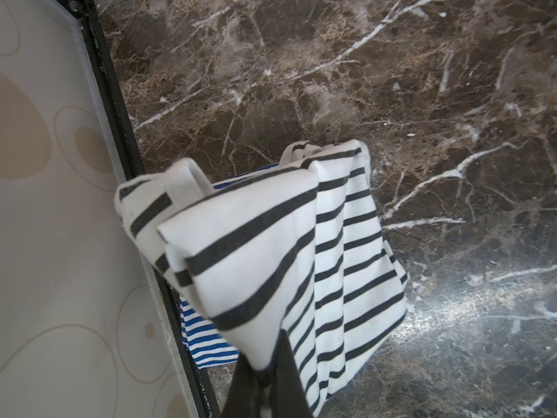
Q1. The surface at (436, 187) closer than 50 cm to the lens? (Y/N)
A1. Y.

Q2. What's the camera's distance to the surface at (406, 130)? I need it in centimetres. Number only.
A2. 25.3

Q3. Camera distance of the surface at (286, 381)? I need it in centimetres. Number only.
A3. 6.7

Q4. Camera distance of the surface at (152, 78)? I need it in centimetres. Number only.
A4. 26.6

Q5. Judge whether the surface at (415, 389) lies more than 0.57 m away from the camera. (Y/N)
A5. N.

